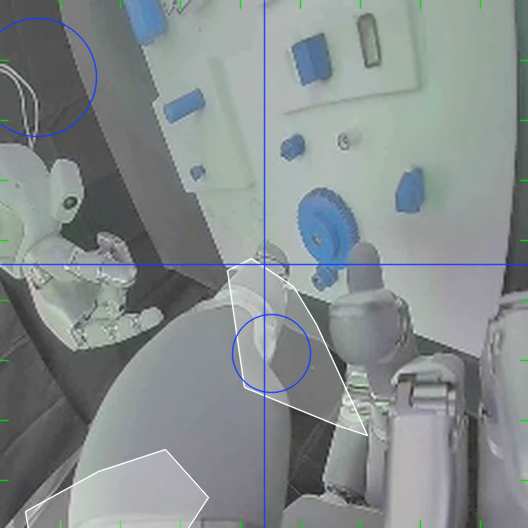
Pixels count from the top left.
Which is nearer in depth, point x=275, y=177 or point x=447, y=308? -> point x=447, y=308
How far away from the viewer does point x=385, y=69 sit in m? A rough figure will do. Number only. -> 0.15
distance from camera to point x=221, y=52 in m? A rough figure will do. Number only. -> 0.25
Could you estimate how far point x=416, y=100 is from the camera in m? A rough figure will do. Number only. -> 0.15
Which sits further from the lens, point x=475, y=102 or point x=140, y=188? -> point x=140, y=188
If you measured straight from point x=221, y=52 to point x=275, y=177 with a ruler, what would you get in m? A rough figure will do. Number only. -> 0.10
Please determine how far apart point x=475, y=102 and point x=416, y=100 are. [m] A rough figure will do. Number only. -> 0.03
